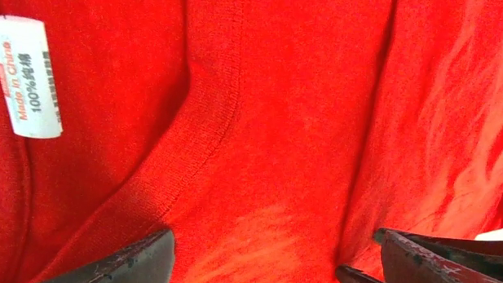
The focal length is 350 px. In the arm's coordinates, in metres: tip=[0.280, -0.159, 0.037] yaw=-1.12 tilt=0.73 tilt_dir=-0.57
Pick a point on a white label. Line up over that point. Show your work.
White label: pixel (22, 75)
Where the gripper would land: (247, 216)
Error right in the image ≈ -0.067 m
Error up in the image ≈ 0.070 m
Image right, in the arm's axes = (cos(yaw), sin(yaw)) = (cos(-1.12), sin(-1.12)) = (0.436, -0.900)
Image up, in the arm's axes = (-sin(yaw), cos(yaw)) = (0.900, 0.436)
Move = error right × image right + error up × image up = -0.067 × (0.436, -0.900) + 0.070 × (0.900, 0.436) = (0.034, 0.091) m
New position = tip + move = (0.280, -0.159) + (0.034, 0.091) = (0.314, -0.068) m
Length of the move = √(0.034² + 0.091²) = 0.097 m
Lined up before moving (within 0.02 m)? 0.097 ≥ 0.02, so no
